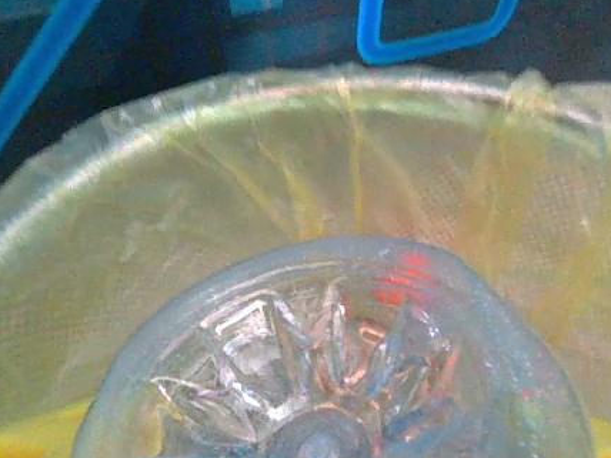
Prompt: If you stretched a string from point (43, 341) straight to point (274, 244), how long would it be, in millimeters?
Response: 98 mm

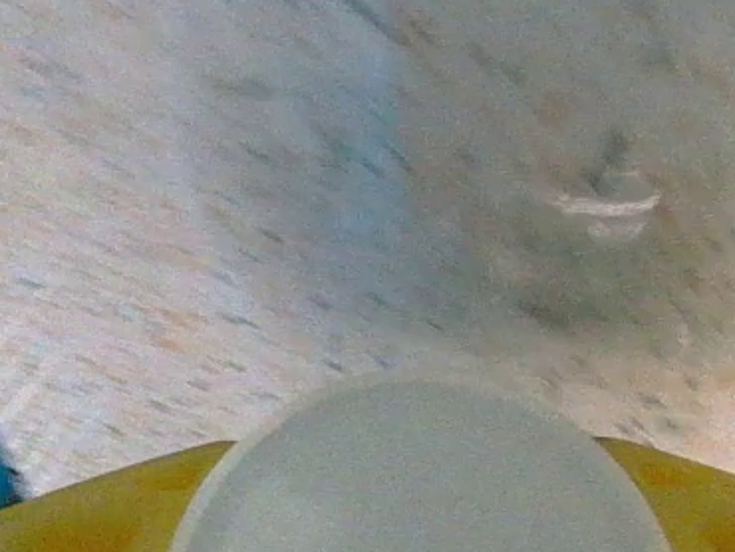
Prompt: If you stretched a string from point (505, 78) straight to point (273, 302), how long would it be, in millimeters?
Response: 57 mm

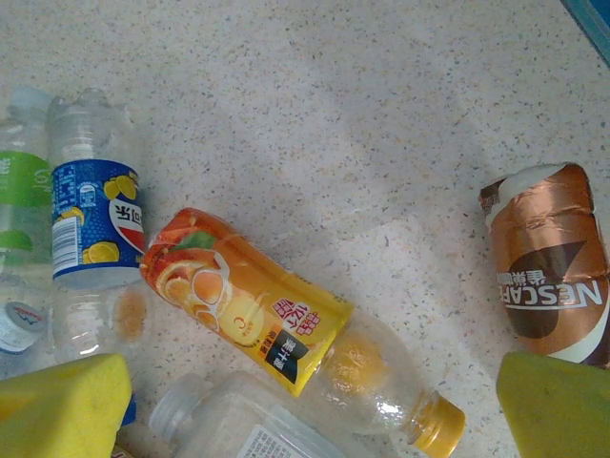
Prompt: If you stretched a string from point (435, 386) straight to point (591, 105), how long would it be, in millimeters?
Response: 231 mm

